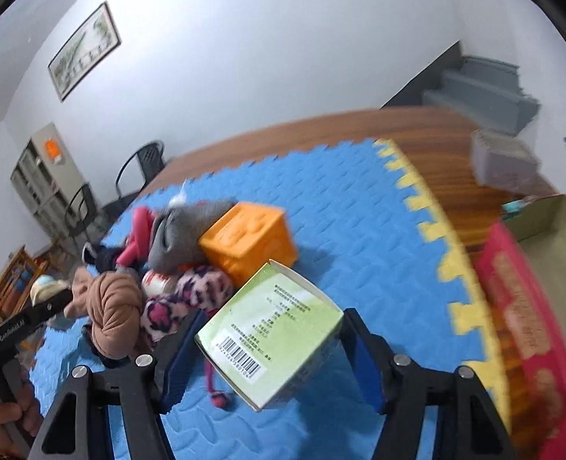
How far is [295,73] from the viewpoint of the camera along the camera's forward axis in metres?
1.53

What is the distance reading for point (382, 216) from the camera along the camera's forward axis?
233 mm

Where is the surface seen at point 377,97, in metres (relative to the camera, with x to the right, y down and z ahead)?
(0.742, -1.039, 1.569)

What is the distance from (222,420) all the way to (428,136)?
558mm

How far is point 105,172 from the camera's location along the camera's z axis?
2.21 m

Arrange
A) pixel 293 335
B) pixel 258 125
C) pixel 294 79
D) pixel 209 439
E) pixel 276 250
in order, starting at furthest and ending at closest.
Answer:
pixel 258 125
pixel 294 79
pixel 276 250
pixel 209 439
pixel 293 335

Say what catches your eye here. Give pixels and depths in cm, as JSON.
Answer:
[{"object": "fuzzy sock", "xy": [187, 296], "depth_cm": 16.3}, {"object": "cube", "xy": [250, 238], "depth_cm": 17.2}]

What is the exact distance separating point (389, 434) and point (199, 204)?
8.29 inches

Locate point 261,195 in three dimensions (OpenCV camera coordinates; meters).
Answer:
(-0.029, -0.047, 0.329)

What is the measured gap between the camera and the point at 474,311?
12.8 centimetres

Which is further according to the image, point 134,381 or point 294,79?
point 294,79

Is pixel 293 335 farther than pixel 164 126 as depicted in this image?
No

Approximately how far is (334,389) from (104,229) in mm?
3294

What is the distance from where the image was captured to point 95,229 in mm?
2390

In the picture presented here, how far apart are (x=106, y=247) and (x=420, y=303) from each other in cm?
33.3

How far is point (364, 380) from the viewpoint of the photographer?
7.2cm

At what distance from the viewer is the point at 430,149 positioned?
36.7 centimetres

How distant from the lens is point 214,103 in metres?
1.73
